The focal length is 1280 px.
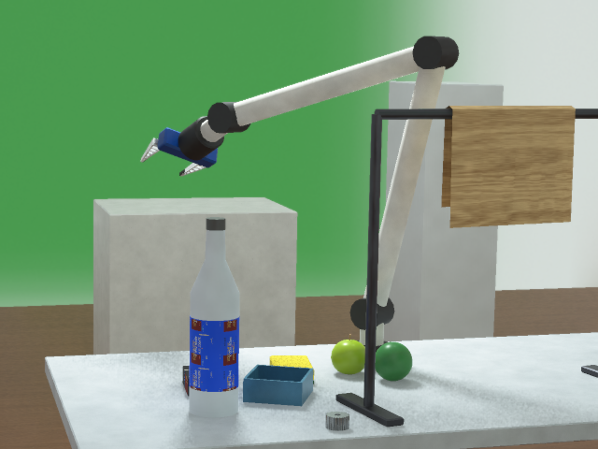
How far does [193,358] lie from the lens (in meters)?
1.947

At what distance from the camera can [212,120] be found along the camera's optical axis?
234.3cm

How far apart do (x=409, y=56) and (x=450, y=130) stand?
0.232 meters

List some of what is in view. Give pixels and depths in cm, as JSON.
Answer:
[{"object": "tray", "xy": [277, 384], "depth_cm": 202.1}, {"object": "gear", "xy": [337, 421], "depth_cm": 188.7}]

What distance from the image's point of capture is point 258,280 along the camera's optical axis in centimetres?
480.8

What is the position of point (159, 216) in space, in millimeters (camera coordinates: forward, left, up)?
(4673, 512, 29)

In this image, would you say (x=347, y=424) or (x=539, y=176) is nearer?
(x=347, y=424)

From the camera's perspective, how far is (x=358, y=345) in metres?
2.211

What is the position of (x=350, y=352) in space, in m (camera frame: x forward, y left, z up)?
(2.199, -0.089, -0.220)

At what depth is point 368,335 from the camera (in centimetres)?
196.4

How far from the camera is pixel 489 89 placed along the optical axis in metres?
4.508

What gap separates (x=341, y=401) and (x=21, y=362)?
11.291ft

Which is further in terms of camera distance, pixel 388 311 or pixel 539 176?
pixel 388 311

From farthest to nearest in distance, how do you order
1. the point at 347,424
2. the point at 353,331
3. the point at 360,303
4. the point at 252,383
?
the point at 353,331 > the point at 360,303 > the point at 252,383 > the point at 347,424

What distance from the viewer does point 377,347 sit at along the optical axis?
89.87 inches

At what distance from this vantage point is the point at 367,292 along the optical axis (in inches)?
77.10

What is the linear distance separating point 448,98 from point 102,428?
2.820 meters

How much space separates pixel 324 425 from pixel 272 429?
0.083 m
